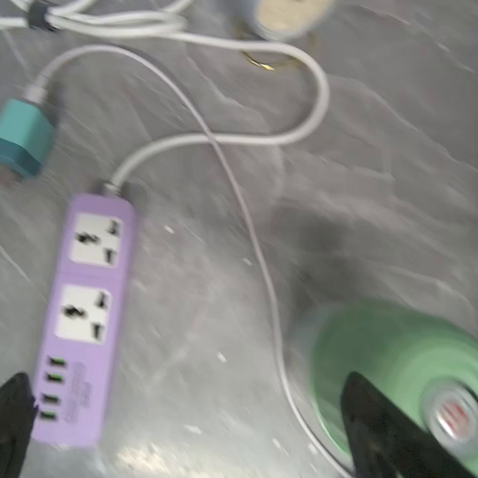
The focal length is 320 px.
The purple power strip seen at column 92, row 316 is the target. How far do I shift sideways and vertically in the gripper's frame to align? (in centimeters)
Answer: Left 7.0 cm and down 7.7 cm.
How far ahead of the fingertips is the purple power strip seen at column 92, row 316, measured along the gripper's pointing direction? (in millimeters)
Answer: ~106 mm.
